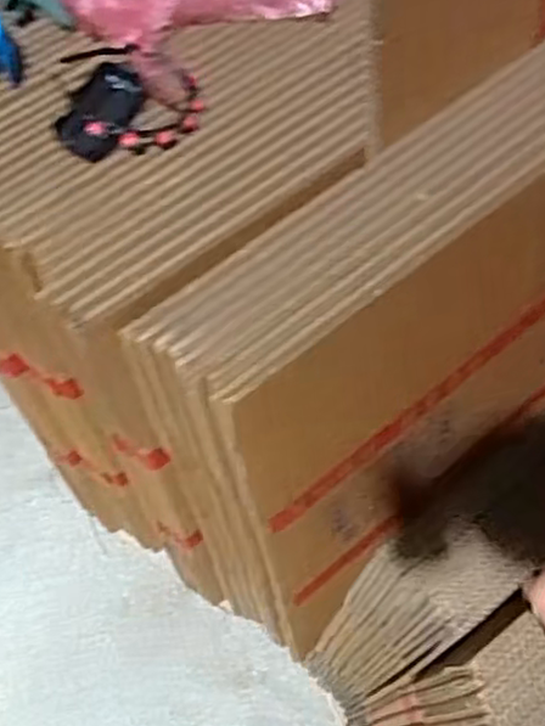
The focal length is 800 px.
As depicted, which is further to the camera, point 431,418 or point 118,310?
point 431,418

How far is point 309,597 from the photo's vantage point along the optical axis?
3.693 ft

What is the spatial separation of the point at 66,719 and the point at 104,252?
0.824 metres

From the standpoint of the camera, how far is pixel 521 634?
1.952 feet

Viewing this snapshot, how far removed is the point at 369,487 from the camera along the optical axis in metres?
1.055

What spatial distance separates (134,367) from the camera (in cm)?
77.9

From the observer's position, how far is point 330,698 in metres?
1.255

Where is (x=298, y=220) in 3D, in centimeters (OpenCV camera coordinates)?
(2.6, -14.3, 82.3)

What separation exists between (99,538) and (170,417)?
666 mm

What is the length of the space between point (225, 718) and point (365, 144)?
2.939 feet

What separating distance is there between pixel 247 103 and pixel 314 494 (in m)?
0.448

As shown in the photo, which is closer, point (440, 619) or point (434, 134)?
point (440, 619)

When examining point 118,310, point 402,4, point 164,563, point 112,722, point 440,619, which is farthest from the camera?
point 164,563

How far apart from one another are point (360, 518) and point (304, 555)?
0.100 metres

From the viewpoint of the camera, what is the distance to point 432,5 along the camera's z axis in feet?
2.825

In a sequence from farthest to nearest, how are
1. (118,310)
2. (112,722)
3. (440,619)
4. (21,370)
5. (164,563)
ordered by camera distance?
(164,563) > (112,722) > (21,370) > (118,310) > (440,619)

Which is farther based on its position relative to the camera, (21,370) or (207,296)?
(21,370)

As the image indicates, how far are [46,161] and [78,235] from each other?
10.4 centimetres

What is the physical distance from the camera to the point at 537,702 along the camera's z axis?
573mm

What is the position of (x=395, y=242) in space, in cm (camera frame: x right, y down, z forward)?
(12.2, -11.8, 81.1)

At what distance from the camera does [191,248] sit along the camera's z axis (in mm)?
800

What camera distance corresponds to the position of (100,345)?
75.6 cm

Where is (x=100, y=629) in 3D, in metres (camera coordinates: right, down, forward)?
(-0.292, 0.451, 1.325)
